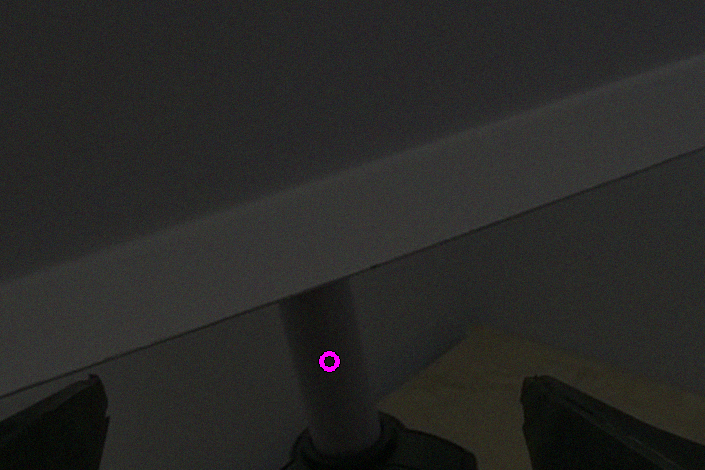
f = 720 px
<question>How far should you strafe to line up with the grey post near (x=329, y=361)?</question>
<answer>4 mm to the right</answer>
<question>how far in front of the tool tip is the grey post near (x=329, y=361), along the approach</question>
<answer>About 17 mm</answer>
